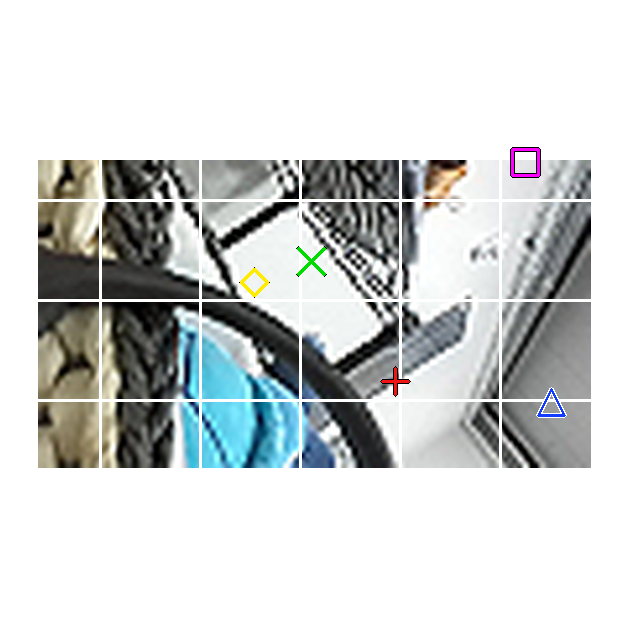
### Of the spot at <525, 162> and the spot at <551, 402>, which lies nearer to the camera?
the spot at <525, 162>

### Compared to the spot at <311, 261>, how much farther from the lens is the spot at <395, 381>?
about 1.13 metres

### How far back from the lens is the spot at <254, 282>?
about 1.07 metres

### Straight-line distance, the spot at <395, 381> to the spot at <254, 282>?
about 1.35 metres

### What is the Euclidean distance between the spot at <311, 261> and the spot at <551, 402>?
about 2.56 metres

